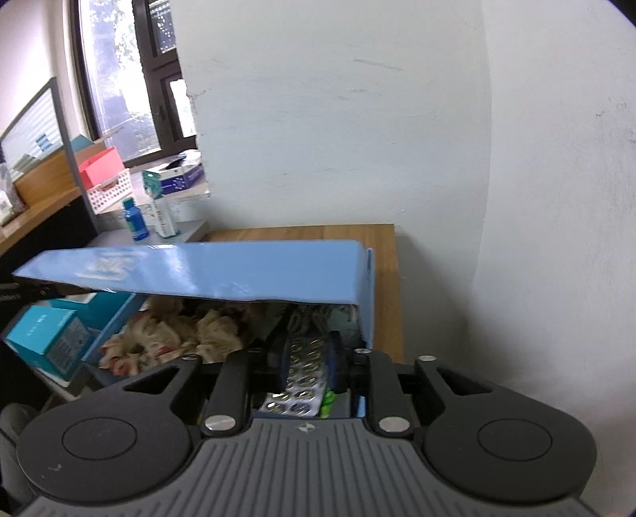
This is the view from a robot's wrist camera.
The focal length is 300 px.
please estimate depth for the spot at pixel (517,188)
36.0 centimeters.
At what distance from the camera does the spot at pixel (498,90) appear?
34.8 centimeters.
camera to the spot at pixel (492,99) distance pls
38.0 centimeters.
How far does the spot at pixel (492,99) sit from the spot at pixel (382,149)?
23.0 centimeters.
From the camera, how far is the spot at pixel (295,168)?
54.3 centimeters.
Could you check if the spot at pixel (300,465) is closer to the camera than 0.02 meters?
Nope.
